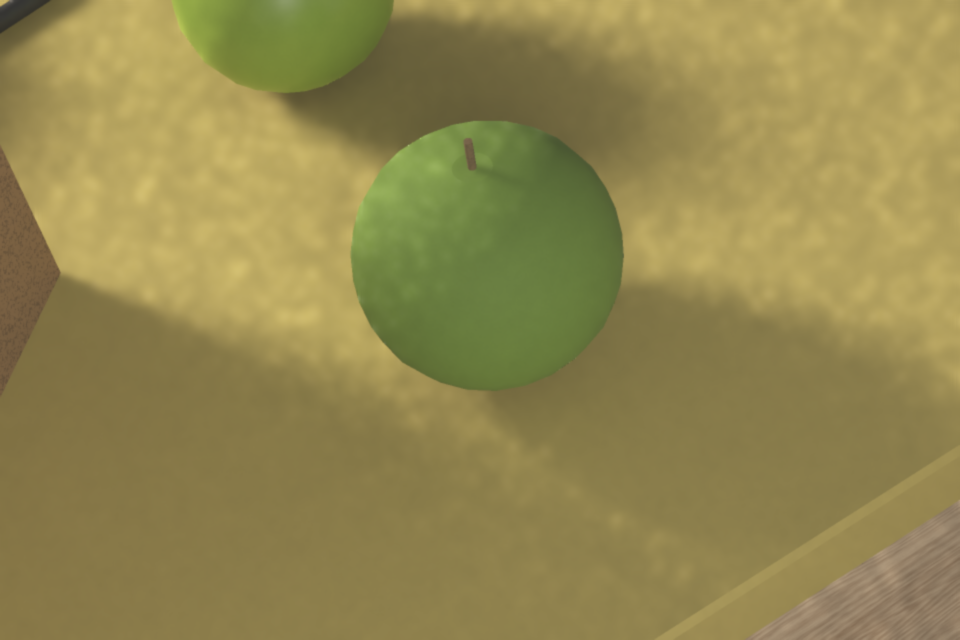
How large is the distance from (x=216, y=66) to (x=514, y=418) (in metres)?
0.172

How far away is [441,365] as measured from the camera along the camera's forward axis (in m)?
0.467

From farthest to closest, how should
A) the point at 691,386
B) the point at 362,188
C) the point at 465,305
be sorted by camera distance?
1. the point at 362,188
2. the point at 691,386
3. the point at 465,305

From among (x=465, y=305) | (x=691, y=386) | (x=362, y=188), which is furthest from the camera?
(x=362, y=188)

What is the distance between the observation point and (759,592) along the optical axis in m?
0.456

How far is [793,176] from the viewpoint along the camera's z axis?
54.3 centimetres

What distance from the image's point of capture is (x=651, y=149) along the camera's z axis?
558mm

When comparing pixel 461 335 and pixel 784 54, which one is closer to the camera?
pixel 461 335

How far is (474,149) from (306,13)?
0.372 feet

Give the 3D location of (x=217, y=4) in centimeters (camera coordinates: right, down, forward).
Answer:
(-8.7, -10.4, 54.9)

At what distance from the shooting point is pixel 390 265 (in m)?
0.458

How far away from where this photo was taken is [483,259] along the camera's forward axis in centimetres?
44.8

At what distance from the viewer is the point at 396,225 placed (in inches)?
18.03

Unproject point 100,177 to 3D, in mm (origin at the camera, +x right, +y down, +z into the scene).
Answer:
(-133, -50, 581)

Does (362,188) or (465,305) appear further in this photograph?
(362,188)

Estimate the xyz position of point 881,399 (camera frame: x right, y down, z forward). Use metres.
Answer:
(0.117, 0.023, 0.483)

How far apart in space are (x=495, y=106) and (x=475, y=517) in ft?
0.555

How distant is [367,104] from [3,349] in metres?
0.155

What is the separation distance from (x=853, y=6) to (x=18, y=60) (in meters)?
0.310

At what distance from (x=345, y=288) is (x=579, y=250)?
106 millimetres

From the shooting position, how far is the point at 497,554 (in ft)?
1.527

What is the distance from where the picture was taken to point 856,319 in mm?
503

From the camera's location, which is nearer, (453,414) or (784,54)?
(453,414)
